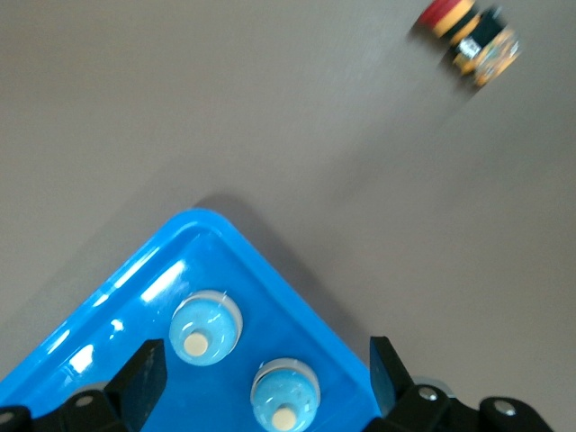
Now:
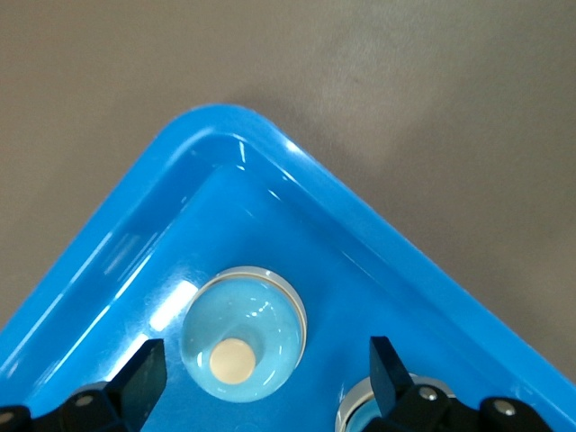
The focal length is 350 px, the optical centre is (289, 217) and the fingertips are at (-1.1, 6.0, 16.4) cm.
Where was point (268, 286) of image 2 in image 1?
[220, 306]
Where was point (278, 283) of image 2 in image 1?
[227, 302]
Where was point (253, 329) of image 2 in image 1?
[208, 329]
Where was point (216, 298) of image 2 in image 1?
[191, 310]
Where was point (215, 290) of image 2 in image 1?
[191, 305]
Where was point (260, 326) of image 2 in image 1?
[212, 327]
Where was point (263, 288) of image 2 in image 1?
[217, 307]
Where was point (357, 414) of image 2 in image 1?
[267, 375]
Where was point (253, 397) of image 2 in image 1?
[206, 363]
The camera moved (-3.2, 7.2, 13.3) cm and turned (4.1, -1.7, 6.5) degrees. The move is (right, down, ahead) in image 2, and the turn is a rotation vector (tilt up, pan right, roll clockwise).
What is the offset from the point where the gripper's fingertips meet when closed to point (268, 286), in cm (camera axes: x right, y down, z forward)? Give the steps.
In image 1: (220, 306)
Lens distortion: small
Corrected for the turn = (220, 306) rotated by (-4.1, 1.7, -6.5) degrees = (241, 339)
Shift in y = 339 - 286 = 53 px
Pixels from centre = 339 - 217 = 122 px
Depth = (focal length · move down - pixels from centre · move ahead) / shift = (350 · 7.2 - 122 · 13.3) / 53 = (2520 - 1622.6) / 53 = 897.4 / 53 = 16.9 cm
Right of the camera = (x - centre x) · depth / focal length = (268 - 289) · 16.9 / 350 = -1.0 cm
Down from the camera = (y - centre y) · depth / focal length = (286 - 217) · 16.9 / 350 = 3.3 cm
From the fingertips = (right, down, depth) - fingertips = (-1.0, 3.3, 16.9) - (-1.1, 6.0, 16.4) = (0.1, -2.7, 0.5) cm
Would closing now pinch that exact spot? no
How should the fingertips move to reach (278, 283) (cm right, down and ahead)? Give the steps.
In image 1: (227, 302)
Lens distortion: small
Corrected for the turn = (227, 302) rotated by (-4.1, 1.7, -6.5) degrees = (248, 335)
Shift in y = 335 - 283 = 52 px
Pixels from centre = 335 - 217 = 118 px
Depth = (focal length · move down - pixels from centre · move ahead) / shift = (350 · 7.2 - 118 · 13.3) / 52 = (2520 - 1569.4) / 52 = 950.6 / 52 = 18.3 cm
Right of the camera = (x - centre x) · depth / focal length = (278 - 289) · 18.3 / 350 = -0.6 cm
Down from the camera = (y - centre y) · depth / focal length = (283 - 217) · 18.3 / 350 = 3.5 cm
From the fingertips = (right, down, depth) - fingertips = (-0.6, 3.5, 18.3) - (-1.1, 6.0, 16.4) = (0.5, -2.5, 1.9) cm
Would closing now pinch that exact spot? no
